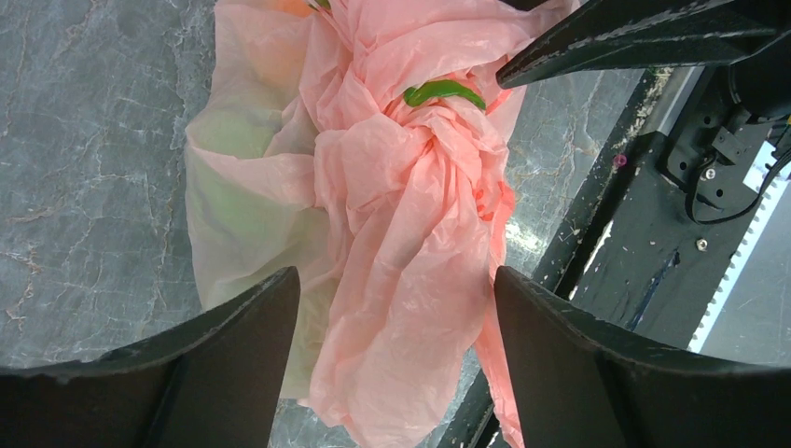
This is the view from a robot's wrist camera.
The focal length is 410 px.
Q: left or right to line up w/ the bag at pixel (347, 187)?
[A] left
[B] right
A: A
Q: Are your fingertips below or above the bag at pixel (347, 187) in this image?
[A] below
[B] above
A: A
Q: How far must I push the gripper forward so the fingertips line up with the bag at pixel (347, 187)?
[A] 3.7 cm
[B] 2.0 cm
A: B
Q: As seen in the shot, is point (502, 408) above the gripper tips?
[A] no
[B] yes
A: A
